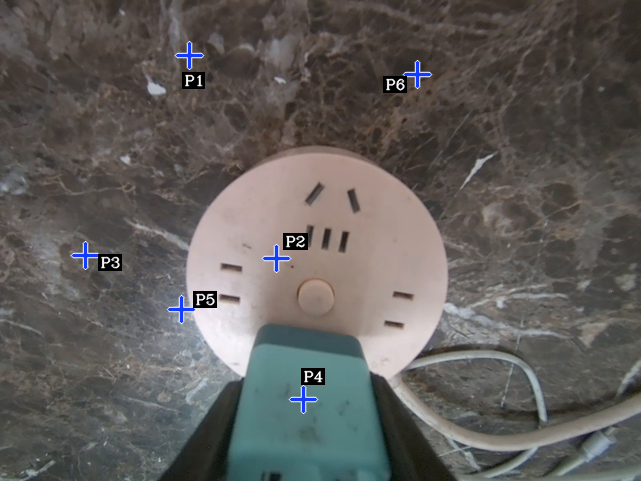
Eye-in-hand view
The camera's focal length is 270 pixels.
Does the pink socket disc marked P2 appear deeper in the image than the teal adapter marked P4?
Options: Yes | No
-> Yes
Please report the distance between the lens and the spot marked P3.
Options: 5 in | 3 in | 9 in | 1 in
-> 5 in
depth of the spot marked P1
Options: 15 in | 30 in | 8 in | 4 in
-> 4 in
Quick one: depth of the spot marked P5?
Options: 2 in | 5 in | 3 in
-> 5 in
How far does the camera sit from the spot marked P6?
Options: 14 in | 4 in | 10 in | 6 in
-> 4 in
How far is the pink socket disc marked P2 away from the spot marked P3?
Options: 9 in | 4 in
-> 4 in
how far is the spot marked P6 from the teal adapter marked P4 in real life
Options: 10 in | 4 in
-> 4 in
